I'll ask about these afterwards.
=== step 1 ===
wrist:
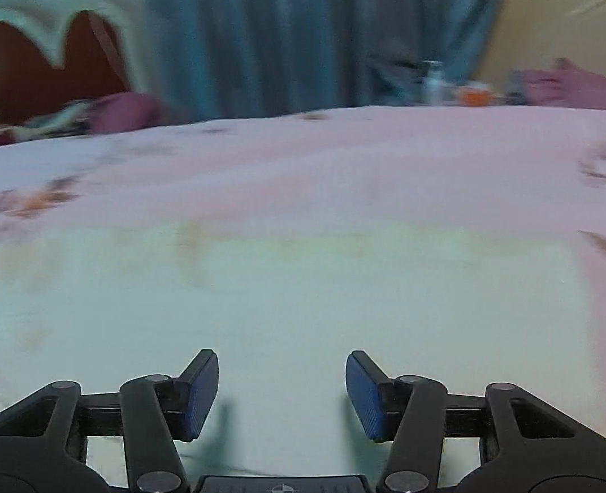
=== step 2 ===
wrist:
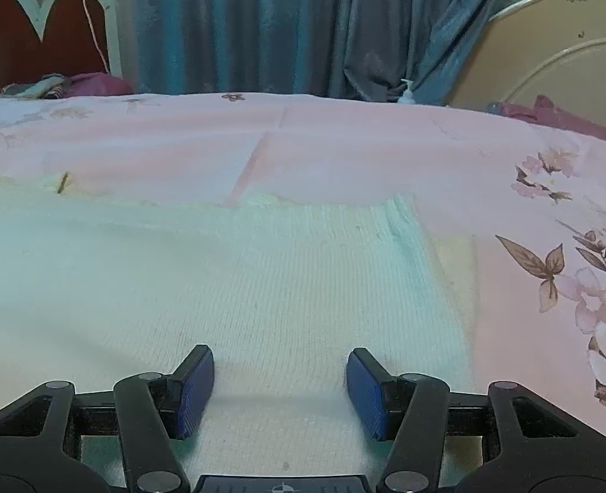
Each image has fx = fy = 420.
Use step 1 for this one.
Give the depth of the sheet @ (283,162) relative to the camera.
14.4 inches
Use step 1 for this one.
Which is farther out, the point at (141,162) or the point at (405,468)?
the point at (141,162)
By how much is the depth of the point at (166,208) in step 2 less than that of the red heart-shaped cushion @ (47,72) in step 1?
47.4 inches
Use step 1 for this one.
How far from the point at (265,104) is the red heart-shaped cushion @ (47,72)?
38.4 inches
